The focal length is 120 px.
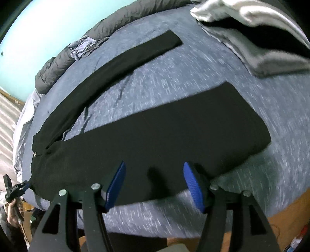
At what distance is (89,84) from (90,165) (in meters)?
0.279

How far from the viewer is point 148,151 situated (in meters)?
0.179

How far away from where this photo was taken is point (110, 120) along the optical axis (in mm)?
253

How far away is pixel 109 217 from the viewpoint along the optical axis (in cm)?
15.9

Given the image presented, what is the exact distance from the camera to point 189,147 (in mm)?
156

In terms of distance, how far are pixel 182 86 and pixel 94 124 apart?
230 mm

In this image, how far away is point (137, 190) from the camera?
16.2 centimetres

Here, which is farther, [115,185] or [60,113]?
[60,113]

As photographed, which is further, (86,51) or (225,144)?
(86,51)

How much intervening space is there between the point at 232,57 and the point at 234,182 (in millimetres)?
259

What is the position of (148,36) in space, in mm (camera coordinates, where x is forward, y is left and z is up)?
(385, 30, 417)

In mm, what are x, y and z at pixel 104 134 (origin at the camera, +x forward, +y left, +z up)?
(232, 105, -5)

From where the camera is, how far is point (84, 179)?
0.204 m

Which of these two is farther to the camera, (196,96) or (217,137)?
(196,96)

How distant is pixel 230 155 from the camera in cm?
12.8

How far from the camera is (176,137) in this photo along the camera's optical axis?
0.169 meters

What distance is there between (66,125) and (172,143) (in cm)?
38.5

